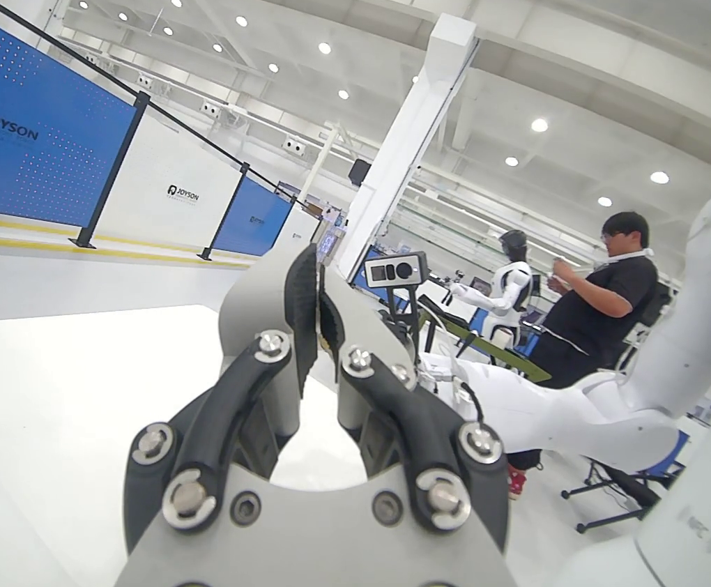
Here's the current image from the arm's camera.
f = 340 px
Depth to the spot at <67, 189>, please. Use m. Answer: 1.874 meters
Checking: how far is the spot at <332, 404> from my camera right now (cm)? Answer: 69.7 centimeters
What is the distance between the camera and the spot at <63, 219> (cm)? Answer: 194.7 centimeters
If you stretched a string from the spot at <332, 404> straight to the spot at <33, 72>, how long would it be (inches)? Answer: 86.3 inches
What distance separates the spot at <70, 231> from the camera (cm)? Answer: 202.5 centimeters
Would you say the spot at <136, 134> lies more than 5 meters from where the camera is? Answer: no
